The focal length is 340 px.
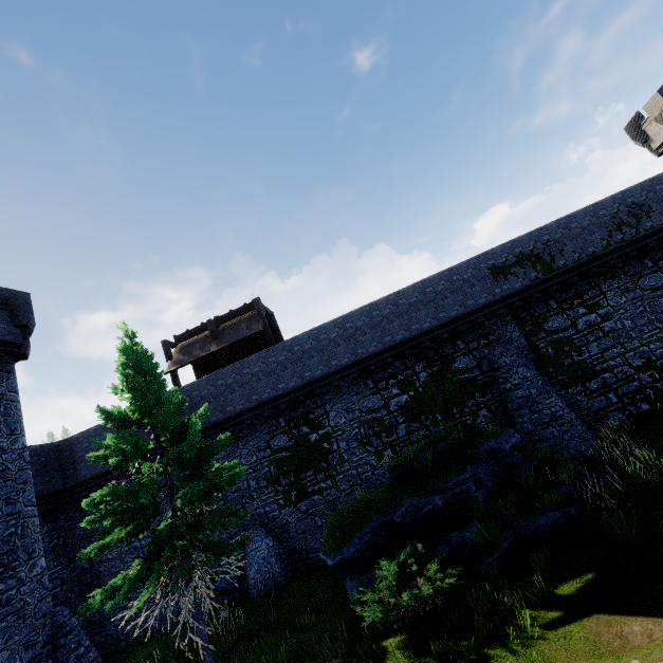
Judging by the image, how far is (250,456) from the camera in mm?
17526

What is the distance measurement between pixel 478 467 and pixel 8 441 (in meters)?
18.6

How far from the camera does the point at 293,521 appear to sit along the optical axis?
1657 cm

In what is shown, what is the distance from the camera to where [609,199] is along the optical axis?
17220mm

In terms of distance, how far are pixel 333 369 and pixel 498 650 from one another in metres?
11.9

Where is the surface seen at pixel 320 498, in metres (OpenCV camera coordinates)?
(-0.51, 8.19, 16.62)

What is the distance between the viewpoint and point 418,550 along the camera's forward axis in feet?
30.2

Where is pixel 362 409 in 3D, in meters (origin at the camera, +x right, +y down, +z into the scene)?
(1.56, 3.99, 17.24)

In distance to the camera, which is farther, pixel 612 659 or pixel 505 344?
pixel 505 344

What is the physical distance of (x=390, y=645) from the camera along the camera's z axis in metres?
7.45

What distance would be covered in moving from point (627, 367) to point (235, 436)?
1938 cm

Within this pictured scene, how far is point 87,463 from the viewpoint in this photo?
59.6 ft

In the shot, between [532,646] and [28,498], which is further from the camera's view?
[28,498]

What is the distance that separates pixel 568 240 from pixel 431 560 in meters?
16.2

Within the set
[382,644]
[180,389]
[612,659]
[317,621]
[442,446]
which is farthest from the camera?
[180,389]

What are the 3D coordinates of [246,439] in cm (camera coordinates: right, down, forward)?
(-442, 567, 1774)

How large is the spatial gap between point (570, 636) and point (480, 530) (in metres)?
3.44

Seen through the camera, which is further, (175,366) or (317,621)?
(175,366)

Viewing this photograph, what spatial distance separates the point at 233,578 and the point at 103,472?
874 centimetres

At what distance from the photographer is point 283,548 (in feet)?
53.7

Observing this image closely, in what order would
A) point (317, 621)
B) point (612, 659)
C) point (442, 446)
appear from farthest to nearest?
point (442, 446) → point (317, 621) → point (612, 659)

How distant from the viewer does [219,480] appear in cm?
955

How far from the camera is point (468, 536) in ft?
32.0
